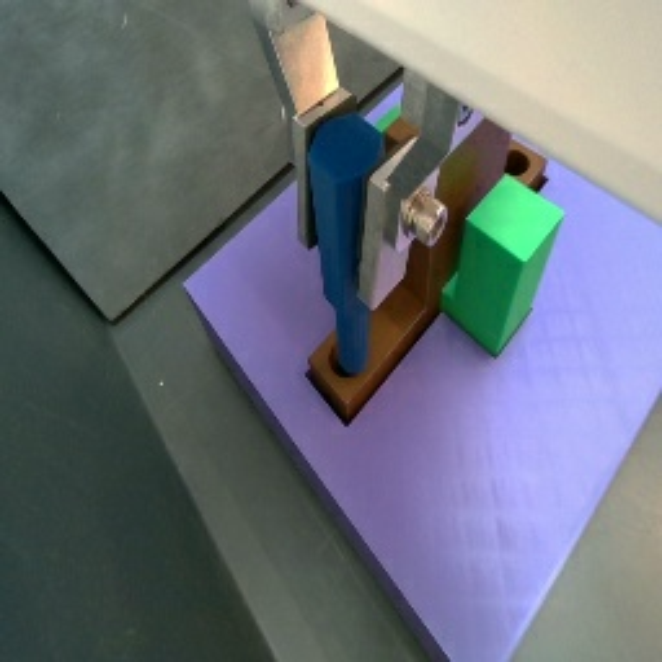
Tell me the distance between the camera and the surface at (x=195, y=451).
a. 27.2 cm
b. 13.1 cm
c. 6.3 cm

a

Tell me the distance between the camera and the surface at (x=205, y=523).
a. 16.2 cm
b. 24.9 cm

b

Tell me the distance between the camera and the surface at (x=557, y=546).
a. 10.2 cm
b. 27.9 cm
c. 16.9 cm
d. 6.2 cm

c

